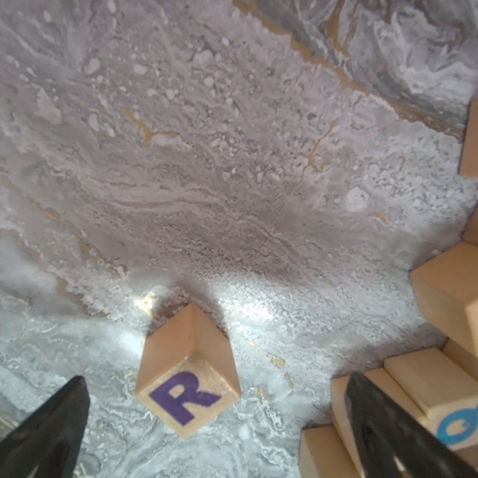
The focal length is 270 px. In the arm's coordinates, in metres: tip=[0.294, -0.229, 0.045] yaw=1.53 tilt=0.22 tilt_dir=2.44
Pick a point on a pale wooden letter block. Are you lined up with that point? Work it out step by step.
Pale wooden letter block: pixel (188, 385)
Where the gripper would land: (217, 376)
Gap right in the picture ≈ -0.011 m
Gap up in the picture ≈ -0.002 m
Picture right, in the arm's axes = (cos(yaw), sin(yaw)) = (cos(1.53), sin(1.53)) = (0.041, 0.999)
Picture up, in the arm's axes = (-sin(yaw), cos(yaw)) = (-0.999, 0.041)
Move = gap right × picture right + gap up × picture up = -0.011 × (0.041, 0.999) + (-0.002) × (-0.999, 0.041) = (0.002, -0.011) m
Goal = tip + move = (0.294, -0.229) + (0.002, -0.011) = (0.296, -0.240) m
Distance to move = √(0.002² + (-0.011)²) = 0.011 m
Lined up (within 0.02 m)? 0.011 < 0.02, so yes
